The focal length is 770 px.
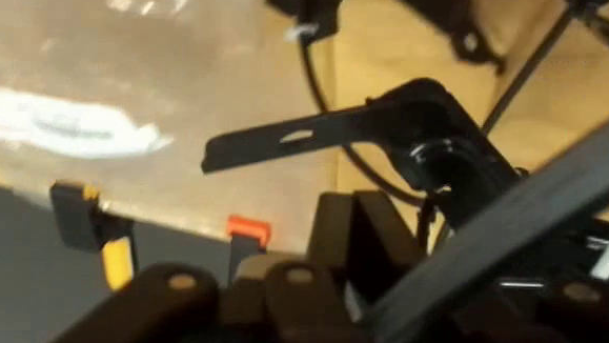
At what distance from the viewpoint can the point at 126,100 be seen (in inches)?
17.33

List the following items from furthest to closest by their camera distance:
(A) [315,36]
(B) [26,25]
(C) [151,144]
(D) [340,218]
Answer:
1. (C) [151,144]
2. (B) [26,25]
3. (A) [315,36]
4. (D) [340,218]

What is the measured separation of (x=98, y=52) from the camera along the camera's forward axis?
0.417 meters

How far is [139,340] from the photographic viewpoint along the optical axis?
0.344 ft

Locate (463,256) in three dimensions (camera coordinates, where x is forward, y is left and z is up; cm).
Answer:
(10.4, -2.0, -1.1)

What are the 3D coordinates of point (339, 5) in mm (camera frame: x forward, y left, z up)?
(352, -15, 75)

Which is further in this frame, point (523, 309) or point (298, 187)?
point (298, 187)

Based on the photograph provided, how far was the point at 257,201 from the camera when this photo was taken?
483mm

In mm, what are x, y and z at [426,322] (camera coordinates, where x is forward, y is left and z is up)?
(113, -17, -22)

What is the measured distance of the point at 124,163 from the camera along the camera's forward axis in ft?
1.576

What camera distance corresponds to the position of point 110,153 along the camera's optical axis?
47.6 centimetres

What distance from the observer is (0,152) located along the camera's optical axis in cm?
50.2

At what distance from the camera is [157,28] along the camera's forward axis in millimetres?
393

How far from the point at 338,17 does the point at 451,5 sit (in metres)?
0.051

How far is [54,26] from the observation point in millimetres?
411

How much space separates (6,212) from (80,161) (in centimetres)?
42.8

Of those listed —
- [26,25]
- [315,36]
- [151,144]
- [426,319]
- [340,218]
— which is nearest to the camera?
[426,319]

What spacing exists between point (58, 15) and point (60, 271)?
0.494m

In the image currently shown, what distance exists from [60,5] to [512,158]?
248 mm

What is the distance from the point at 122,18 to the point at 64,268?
51.2cm

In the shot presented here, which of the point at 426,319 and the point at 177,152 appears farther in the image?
the point at 177,152

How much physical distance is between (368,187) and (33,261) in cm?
52.3

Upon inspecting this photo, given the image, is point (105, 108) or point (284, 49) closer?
point (284, 49)
